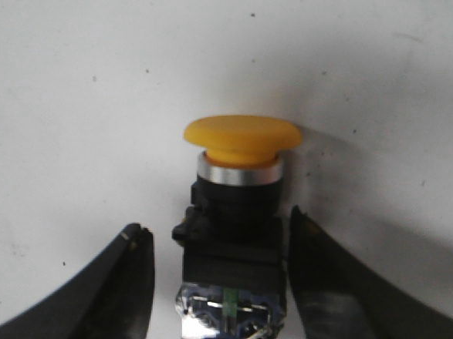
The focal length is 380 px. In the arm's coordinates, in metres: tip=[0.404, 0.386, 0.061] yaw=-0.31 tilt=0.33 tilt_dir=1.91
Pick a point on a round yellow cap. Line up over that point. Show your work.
Round yellow cap: at (238, 142)
Where the gripper would land: (221, 249)
Error right in the image ~ 0.007 m
Error up in the image ~ 0.034 m
Image right, in the arm's axes = (cos(yaw), sin(yaw)) = (cos(-0.31), sin(-0.31)) = (0.952, -0.305)
Image up, in the arm's axes = (-sin(yaw), cos(yaw)) = (0.305, 0.952)
Move = error right * image right + error up * image up = 0.007 * (0.952, -0.305) + 0.034 * (0.305, 0.952) = (0.017, 0.030) m
Target = tip + move = (0.404, 0.386) + (0.017, 0.030) = (0.421, 0.416) m
Length of the move = sqrt(0.017**2 + 0.030**2) = 0.034 m
Lined up before moving (within 0.02 m)? 0.034 >= 0.02, so no
